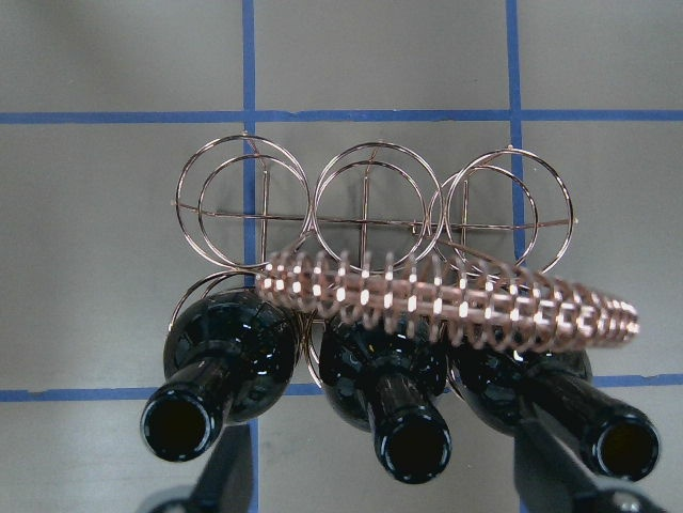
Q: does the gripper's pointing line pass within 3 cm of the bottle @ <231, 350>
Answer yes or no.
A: No.
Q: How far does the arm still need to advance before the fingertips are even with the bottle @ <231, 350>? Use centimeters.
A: Looks like 7.2 cm.
